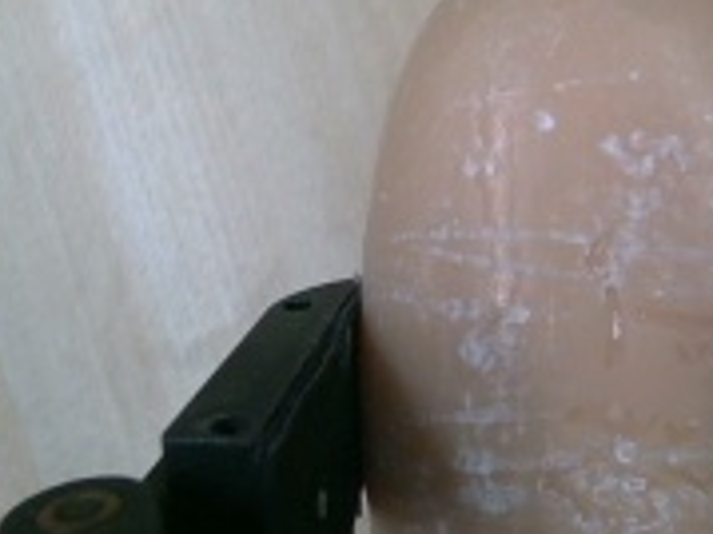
How far is the peach oval soap bar at (627, 336) from me, looking through this camera? Give it in centimetres. Digits only.
7.3

Please determine how far apart the spot at (699, 500) and the peach oval soap bar at (627, 336) are. Give it in centimetres. Digits only.
1.6

Could you estimate how far the spot at (169, 217) is from the camera? Give it in centimetres. Digits only.
17.2

What's the camera's distance to the spot at (233, 328)? Give it in centimetres. Digits only.
17.1

From the spot at (555, 249), how far is the spot at (93, 516)? Give it in centimetres. Digits only.
4.2

At what distance from the camera does the spot at (699, 500) appear? Give it in centimetres. Digits only.
7.3

Taking depth into account, what's the distance between the spot at (169, 217) and the spot at (468, 472)? Give it in centimetres. Digits only.
10.6

